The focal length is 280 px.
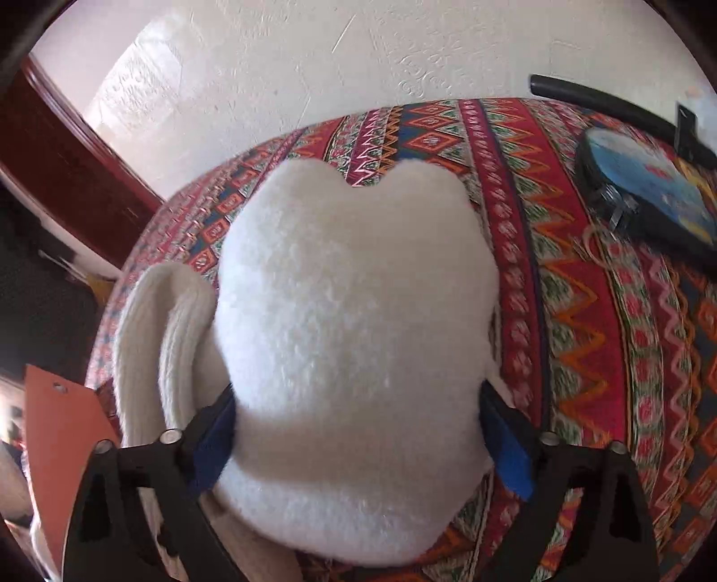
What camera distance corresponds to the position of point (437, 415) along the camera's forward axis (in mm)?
85

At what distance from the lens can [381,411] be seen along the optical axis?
8.0 centimetres

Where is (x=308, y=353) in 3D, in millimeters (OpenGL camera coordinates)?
(-15, -15, -82)

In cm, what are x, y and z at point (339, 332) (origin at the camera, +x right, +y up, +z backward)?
(-0.5, -0.9, -8.4)

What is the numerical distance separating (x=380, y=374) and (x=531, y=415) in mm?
107

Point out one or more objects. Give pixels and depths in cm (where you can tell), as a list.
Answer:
- white plush toy (353, 313)
- orange container (62, 442)
- dark pouch (649, 197)
- patterned cloth (582, 340): 12.7 cm

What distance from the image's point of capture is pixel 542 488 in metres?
0.04

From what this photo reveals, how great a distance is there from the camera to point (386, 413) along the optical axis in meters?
0.08

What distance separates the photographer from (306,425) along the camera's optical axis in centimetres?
8.0

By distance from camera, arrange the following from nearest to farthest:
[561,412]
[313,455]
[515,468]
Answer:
[515,468] → [313,455] → [561,412]

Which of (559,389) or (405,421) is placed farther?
(559,389)

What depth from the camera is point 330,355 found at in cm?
8.1

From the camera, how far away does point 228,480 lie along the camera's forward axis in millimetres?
80

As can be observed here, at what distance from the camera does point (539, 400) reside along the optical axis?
0.410 feet

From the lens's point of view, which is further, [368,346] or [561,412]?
[561,412]

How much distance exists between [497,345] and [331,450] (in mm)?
118

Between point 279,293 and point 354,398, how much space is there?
4.3cm
